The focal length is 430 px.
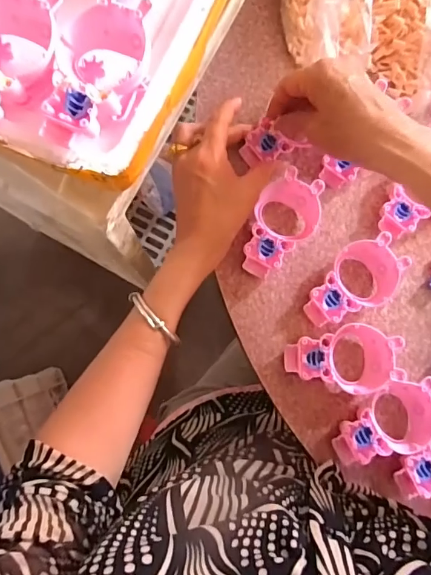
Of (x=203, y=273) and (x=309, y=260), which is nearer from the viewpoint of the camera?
(x=203, y=273)

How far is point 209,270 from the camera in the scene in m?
0.37

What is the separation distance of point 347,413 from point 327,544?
15.6cm

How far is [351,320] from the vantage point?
40.7cm

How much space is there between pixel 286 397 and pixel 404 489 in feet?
0.43

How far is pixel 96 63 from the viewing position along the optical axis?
0.952 feet

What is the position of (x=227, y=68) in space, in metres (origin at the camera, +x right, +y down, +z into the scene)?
(0.013, -0.223, 0.424)

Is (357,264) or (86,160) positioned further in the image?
(357,264)

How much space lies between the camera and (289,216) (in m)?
0.41

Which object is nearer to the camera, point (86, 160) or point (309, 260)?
point (86, 160)

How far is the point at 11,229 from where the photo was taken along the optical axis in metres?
1.15

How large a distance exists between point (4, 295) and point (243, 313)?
0.94 meters

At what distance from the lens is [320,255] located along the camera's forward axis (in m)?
0.41

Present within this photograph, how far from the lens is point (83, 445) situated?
342 millimetres

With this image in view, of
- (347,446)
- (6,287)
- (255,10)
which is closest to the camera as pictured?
(347,446)

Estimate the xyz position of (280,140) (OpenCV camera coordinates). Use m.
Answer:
(0.064, -0.143, 0.406)

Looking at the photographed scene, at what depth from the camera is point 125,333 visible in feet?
1.18

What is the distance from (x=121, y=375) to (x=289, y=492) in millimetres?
155

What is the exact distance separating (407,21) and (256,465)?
0.44 m

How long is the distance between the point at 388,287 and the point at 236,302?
141 millimetres

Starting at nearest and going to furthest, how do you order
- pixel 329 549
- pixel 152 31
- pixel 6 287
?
1. pixel 329 549
2. pixel 152 31
3. pixel 6 287

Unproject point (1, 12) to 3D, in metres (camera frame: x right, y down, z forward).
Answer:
(-0.140, -0.181, 0.276)

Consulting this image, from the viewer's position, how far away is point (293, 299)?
1.328 ft
